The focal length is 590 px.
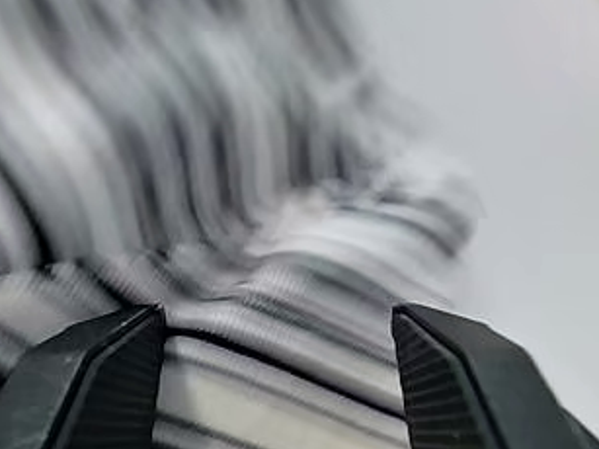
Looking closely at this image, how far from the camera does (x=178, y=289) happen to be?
0.352ft

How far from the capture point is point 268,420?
0.10 meters

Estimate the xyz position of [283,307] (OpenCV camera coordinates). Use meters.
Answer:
(-0.003, 0.016, 0.111)

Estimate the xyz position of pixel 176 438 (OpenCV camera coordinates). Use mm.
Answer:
(-20, 35, 94)

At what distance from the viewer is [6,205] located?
94mm

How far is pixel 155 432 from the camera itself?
0.09 metres

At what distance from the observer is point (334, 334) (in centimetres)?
11.3

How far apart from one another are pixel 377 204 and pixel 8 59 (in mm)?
80

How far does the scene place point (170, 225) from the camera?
113 mm

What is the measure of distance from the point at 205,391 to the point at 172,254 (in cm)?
2.7

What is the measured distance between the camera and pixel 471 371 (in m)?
0.07

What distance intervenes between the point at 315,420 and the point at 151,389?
0.03m

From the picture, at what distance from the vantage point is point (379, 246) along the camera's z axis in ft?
0.42

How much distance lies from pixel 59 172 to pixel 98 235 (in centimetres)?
1.2

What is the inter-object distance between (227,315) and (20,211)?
0.125 feet

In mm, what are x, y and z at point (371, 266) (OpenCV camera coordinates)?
(15, 9, 124)

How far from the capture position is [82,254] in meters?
0.10

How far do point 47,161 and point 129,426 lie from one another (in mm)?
48
